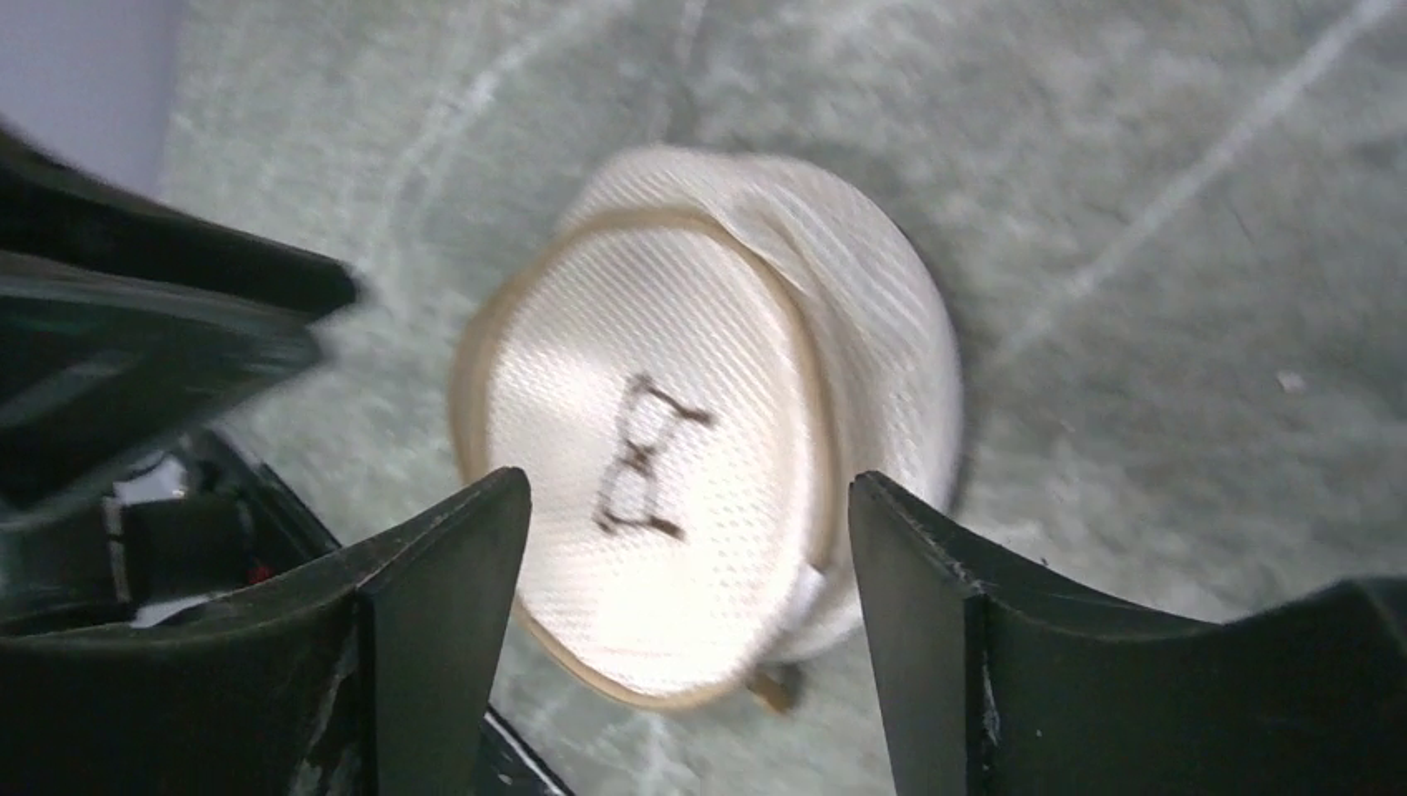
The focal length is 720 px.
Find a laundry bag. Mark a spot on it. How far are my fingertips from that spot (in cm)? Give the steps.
Where the fingertips would meet: at (688, 485), depth ≈ 14.9 cm
Laundry bag: at (705, 365), depth ≈ 22.9 cm
Forward = object depth - fingertip depth = 22.9 - 14.9 = 8.0 cm
Right of the fingertips ≈ 0.2 cm
Down from the fingertips ≈ -2.8 cm
Total distance = √(forward² + right² + down²) = √(8.0² + 0.2² + (-2.8)²) = 8.5 cm
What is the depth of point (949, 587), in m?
0.086
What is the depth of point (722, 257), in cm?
22.0
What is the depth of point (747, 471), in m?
0.216
